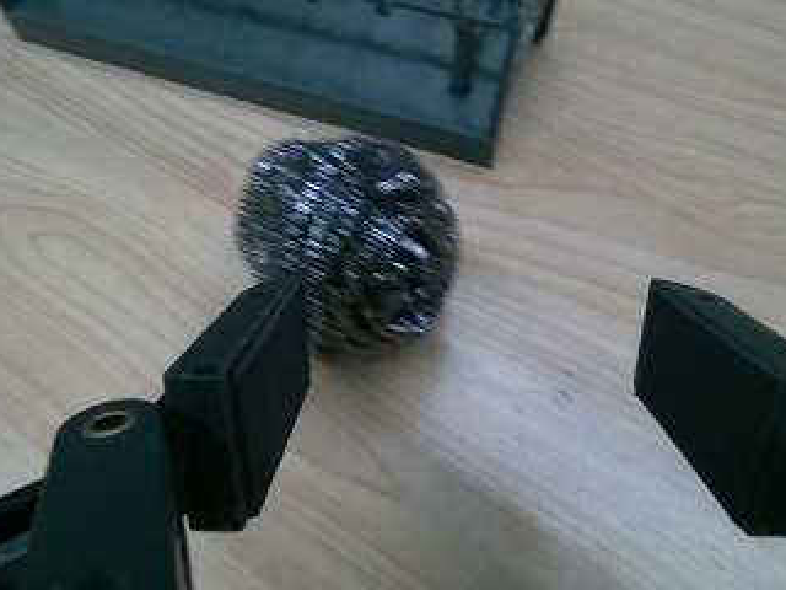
- For a 90 mm opening, is the shiny metal scrub ball narrow enough?
- Yes.
- From this vantage point, how far off is the shiny metal scrub ball? Tell me briefly.
- 131 mm from the camera.
